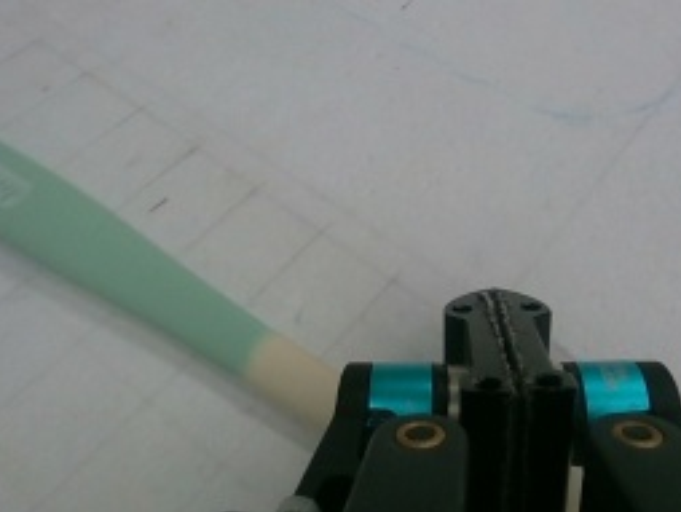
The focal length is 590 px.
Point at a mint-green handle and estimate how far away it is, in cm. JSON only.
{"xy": [6, 194], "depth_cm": 12.5}
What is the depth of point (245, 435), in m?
0.10
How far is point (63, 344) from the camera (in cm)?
11.0
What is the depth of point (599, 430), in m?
0.07
